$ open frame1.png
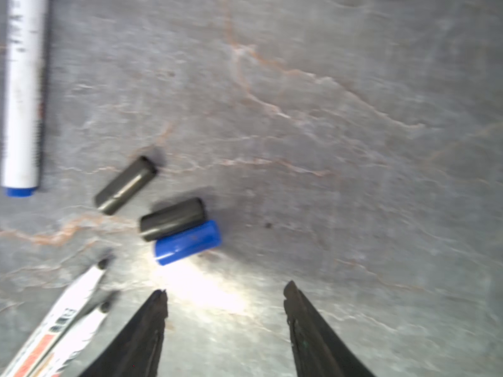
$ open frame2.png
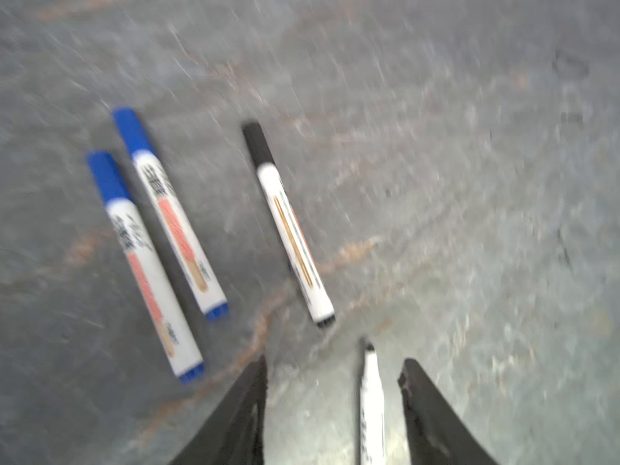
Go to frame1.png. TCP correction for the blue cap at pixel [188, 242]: 18 mm left, 11 mm up
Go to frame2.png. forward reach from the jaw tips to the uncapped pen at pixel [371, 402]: 32 mm
